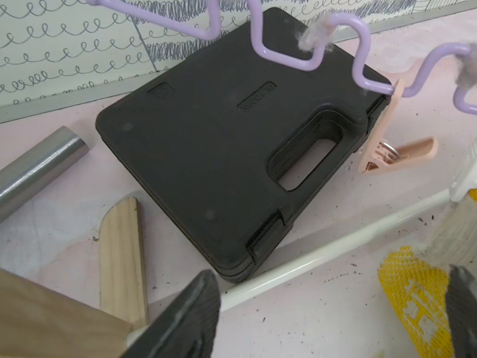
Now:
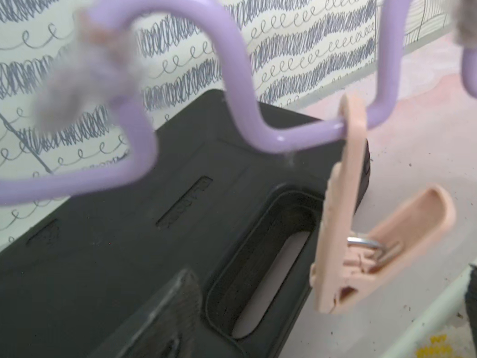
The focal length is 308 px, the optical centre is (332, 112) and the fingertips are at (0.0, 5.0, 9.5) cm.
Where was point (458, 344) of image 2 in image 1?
[417, 251]
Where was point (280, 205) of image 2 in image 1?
[321, 117]
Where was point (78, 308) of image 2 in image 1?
[190, 146]
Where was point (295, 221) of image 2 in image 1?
[325, 131]
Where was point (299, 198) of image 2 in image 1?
[334, 116]
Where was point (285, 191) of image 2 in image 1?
[327, 108]
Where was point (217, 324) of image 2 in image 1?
[273, 179]
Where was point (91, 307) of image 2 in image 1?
[198, 147]
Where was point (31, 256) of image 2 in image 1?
[152, 103]
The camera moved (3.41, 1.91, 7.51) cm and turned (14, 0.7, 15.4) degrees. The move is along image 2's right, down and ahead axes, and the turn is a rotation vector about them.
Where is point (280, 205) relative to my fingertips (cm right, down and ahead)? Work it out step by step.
In image 1: (321, 117)
Lens distortion: small
Corrected for the turn = (321, 117) rotated by (-14, -0.7, -15.4) degrees = (329, 197)
Parallax in x = 329 - 280 = 49 px
Pixels from centre = 329 - 332 = -3 px
Depth = (focal length * move right - pixels from centre * move ahead) / parallax = (308 * 3.41 - (-3) * 7.51) / 49 = (1050.28 - (-22.53)) / 49 = 1072.81 / 49 = 21.9 cm
Right of the camera ≈ -3.7 cm
Down from the camera ≈ 6.1 cm
Offset = (right, down, depth) - fingertips = (-3.7, 6.1, 21.9) - (0.0, 5.0, 9.5) = (-3.7, 1.1, 12.4) cm
Between the fingers? no
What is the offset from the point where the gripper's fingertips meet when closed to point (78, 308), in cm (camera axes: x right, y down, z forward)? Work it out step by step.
In image 1: (190, 146)
Lens distortion: small
Corrected for the turn = (190, 146) rotated by (-14, -0.7, -15.4) degrees = (200, 267)
Parallax in x = 200 - 78 = 122 px
Pixels from centre = 200 - 332 = -132 px
Depth = (focal length * move right - pixels from centre * move ahead) / parallax = (308 * 3.41 - (-132) * 7.51) / 122 = (1050.28 - (-991.32)) / 122 = 2041.6 / 122 = 16.7 cm
Right of the camera ≈ -13.8 cm
Down from the camera ≈ 10.0 cm
Offset = (right, down, depth) - fingertips = (-13.8, 10.0, 16.7) - (0.0, 5.0, 9.5) = (-13.8, 5.0, 7.2) cm
Between the fingers? no
